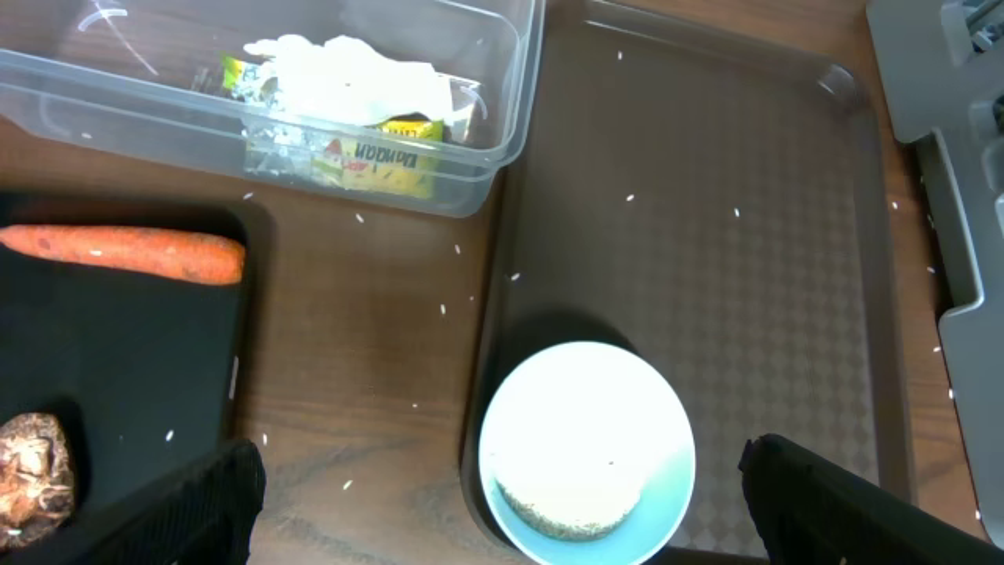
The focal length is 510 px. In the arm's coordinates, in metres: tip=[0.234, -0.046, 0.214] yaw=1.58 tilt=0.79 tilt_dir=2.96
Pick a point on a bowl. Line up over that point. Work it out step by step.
Bowl: pixel (584, 408)
Where the gripper would land: (432, 451)
Error right in the picture ≈ 0.088 m
Error up in the picture ≈ 0.025 m
Picture right, in the arm's axes = (cos(yaw), sin(yaw)) = (cos(1.58), sin(1.58)) = (-0.009, 1.000)
Picture up, in the arm's axes = (-sin(yaw), cos(yaw)) = (-1.000, -0.009)
Move = error right × picture right + error up × picture up = 0.088 × (-0.009, 1.000) + 0.025 × (-1.000, -0.009) = (-0.026, 0.088) m
Goal = tip + move = (0.234, -0.046) + (-0.026, 0.088) = (0.208, 0.042) m
Length of the move = √((-0.026)² + 0.088²) = 0.092 m
Lined up already (within 0.02 m)? 0.092 ≥ 0.02, so no
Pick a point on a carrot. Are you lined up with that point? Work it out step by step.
Carrot: pixel (196, 258)
Where the gripper would land: (432, 451)
Error right in the picture ≈ -0.137 m
Error up in the picture ≈ 0.100 m
Picture right, in the arm's axes = (cos(yaw), sin(yaw)) = (cos(1.58), sin(1.58)) = (-0.009, 1.000)
Picture up, in the arm's axes = (-sin(yaw), cos(yaw)) = (-1.000, -0.009)
Move = error right × picture right + error up × picture up = -0.137 × (-0.009, 1.000) + 0.100 × (-1.000, -0.009) = (-0.099, -0.138) m
Goal = tip + move = (0.234, -0.046) + (-0.099, -0.138) = (0.135, -0.184) m
Length of the move = √((-0.099)² + (-0.138)²) = 0.170 m
Lined up (within 0.02 m)? 0.170 ≥ 0.02, so no
